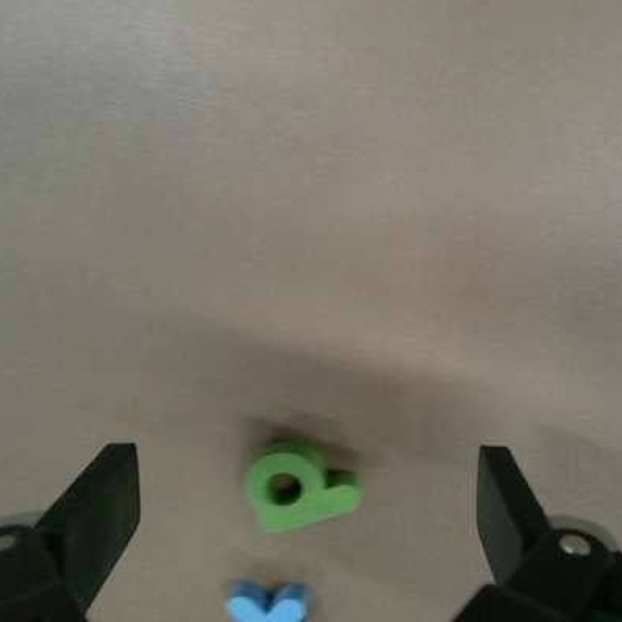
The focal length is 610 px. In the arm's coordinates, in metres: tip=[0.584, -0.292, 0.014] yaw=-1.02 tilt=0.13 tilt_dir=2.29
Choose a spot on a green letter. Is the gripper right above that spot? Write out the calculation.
Green letter: pixel (294, 485)
Where the gripper would land: (317, 457)
Offset right in the picture ≈ -0.008 m
Offset up in the picture ≈ -0.011 m
Picture right, in the arm's axes = (cos(yaw), sin(yaw)) = (cos(-1.02), sin(-1.02)) = (0.523, -0.852)
Picture up, in the arm's axes = (-sin(yaw), cos(yaw)) = (0.852, 0.523)
Move = offset right × picture right + offset up × picture up = -0.008 × (0.523, -0.852) + (-0.011) × (0.852, 0.523) = (-0.014, 0.001) m
Target = tip + move = (0.584, -0.292) + (-0.014, 0.001) = (0.570, -0.291) m
Length of the move = √((-0.014)² + 0.001²) = 0.014 m
Lined up (within 0.02 m)? 0.014 < 0.02, so yes
